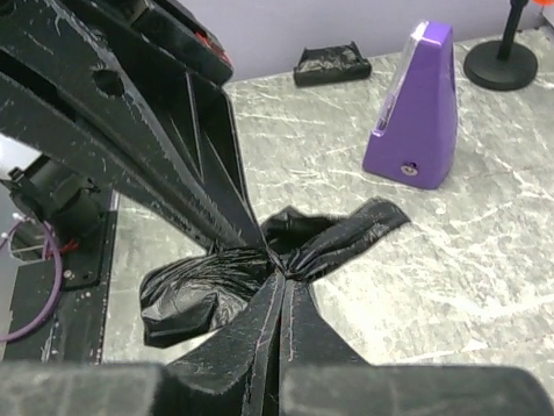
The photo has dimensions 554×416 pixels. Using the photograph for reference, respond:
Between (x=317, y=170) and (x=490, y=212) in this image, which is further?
(x=317, y=170)

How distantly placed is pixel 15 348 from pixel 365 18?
694mm

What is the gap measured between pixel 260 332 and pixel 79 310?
543mm

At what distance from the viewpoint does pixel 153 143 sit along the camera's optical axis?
0.491ft

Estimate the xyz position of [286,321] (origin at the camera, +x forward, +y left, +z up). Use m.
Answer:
(0.101, -0.002, -0.025)

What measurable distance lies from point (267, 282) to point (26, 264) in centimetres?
59.2

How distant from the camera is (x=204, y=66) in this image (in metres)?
0.187

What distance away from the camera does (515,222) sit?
548 millimetres

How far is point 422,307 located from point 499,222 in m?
0.155

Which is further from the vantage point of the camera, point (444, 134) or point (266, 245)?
point (444, 134)

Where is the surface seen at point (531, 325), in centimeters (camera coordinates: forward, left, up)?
(47.2, -27.6, -12.8)

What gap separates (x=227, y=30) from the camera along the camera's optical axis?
2.465 ft

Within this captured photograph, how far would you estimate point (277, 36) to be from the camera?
0.767 m

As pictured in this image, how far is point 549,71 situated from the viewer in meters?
0.693

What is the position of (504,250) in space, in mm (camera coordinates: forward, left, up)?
(529, -273, -51)

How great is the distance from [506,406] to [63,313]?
62.0cm

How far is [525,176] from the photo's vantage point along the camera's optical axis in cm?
58.6

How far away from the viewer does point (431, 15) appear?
2.505 feet

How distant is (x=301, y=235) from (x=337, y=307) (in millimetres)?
378

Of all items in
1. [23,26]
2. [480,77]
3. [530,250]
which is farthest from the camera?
[480,77]

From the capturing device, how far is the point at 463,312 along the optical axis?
493 mm

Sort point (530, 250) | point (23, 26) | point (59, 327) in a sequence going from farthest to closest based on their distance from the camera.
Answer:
1. point (59, 327)
2. point (530, 250)
3. point (23, 26)
